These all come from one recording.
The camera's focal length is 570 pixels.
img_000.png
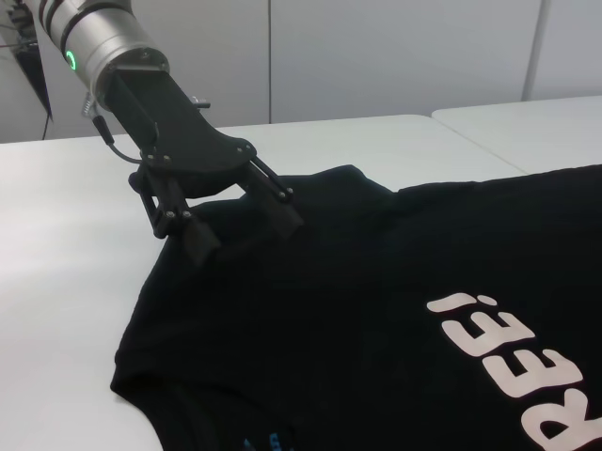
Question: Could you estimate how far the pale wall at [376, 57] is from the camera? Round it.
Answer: 33 inches

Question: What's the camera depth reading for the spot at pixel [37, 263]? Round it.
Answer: 18 inches

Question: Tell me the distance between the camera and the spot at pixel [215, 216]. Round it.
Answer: 20 inches

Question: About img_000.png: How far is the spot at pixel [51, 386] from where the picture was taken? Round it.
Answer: 13 inches

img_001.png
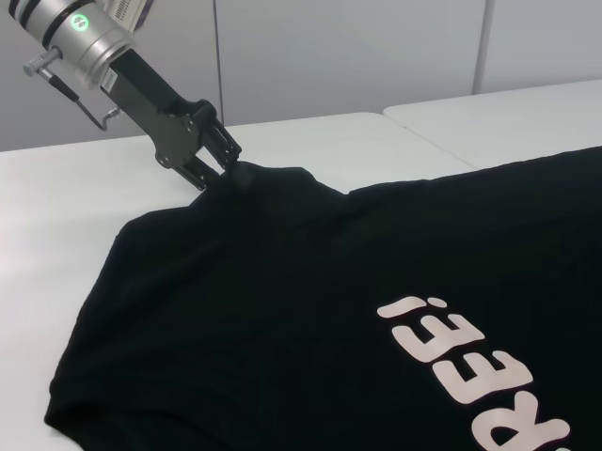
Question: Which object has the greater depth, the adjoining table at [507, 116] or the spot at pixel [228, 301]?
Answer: The adjoining table at [507, 116]

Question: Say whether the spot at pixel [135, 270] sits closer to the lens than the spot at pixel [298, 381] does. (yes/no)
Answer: No

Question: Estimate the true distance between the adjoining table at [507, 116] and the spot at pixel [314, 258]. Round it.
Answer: 18 inches

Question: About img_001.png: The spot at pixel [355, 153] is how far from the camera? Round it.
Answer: 26 inches

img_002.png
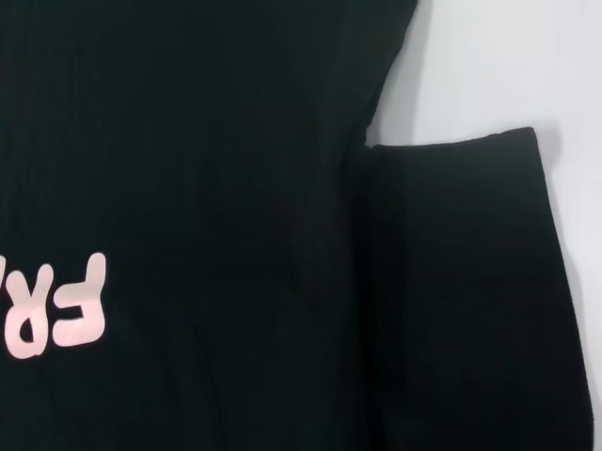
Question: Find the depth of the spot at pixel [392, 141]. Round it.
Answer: 10 inches

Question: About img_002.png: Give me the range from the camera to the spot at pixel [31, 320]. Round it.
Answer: 12 inches

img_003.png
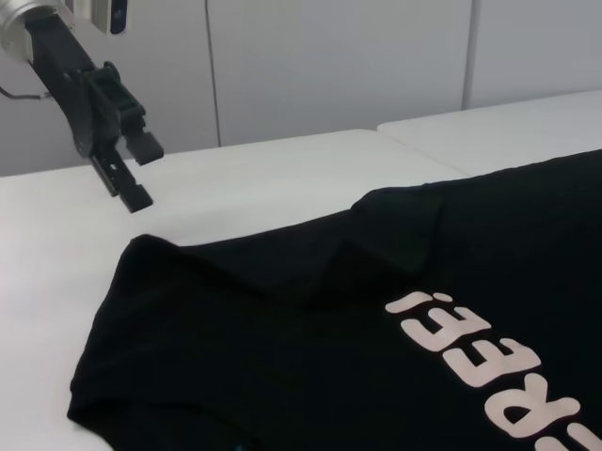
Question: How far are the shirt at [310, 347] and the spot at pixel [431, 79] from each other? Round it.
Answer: 25 inches

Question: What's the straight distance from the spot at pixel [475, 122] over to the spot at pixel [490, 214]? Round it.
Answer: 13 inches

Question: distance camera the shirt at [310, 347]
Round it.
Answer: 14 inches

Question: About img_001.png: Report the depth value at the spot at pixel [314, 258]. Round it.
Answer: 18 inches

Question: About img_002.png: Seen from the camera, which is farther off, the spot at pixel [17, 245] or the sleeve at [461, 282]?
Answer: The spot at pixel [17, 245]

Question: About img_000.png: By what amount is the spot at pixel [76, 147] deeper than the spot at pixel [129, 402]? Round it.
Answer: 14 inches

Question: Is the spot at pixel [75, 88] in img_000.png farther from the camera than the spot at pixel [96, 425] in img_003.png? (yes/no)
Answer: Yes

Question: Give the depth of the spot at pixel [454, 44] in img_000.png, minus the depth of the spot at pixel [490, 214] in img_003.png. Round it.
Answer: 12 inches

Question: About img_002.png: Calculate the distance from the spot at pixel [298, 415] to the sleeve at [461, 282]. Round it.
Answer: 3 inches

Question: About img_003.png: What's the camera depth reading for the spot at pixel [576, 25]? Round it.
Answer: 36 inches

